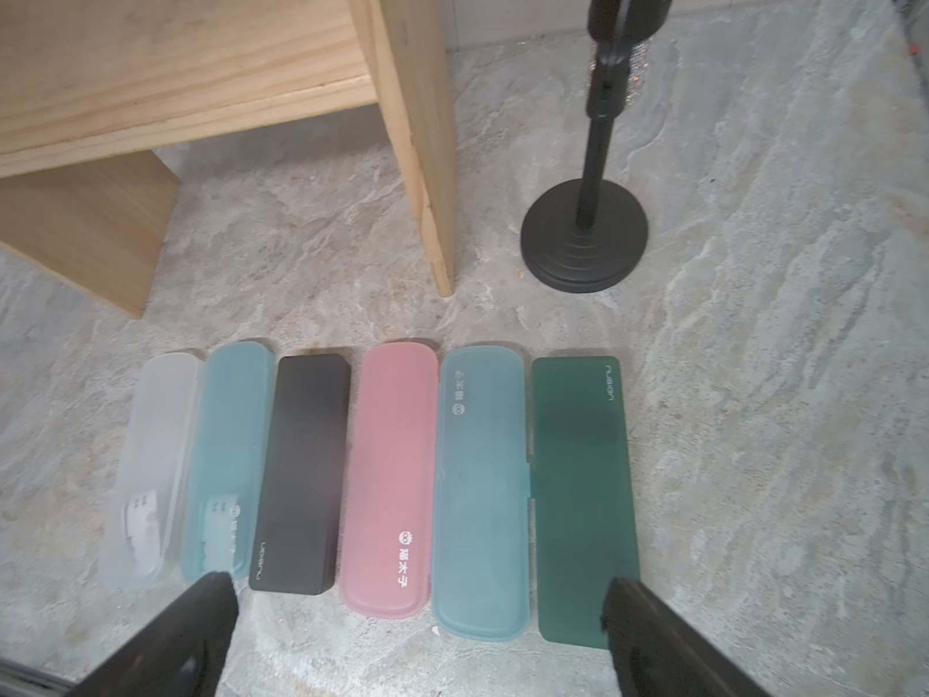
(1) Which way across the photo must the green case at [587, 553] be dragged so that it reaches the light blue pencil case at [238, 381]? Answer right or left.
Solution: left
(2) Considering only the image's vertical axis, to reach the black round-foot stand at [579, 259], which way does the green case at [587, 553] need to move?
Solution: up
(3) To put the light blue pencil case at [238, 381] at the green case at [587, 553], which way in the frame must it move? Answer with up or down.
Solution: down
(4) Along the horizontal axis of the image, is the black case at [304, 468] left or right of the black round-foot stand at [579, 259]?
Solution: left
(5) Toward the black round-foot stand at [579, 259] in the image: is the black case at [304, 468] moved up or down?
Solution: up
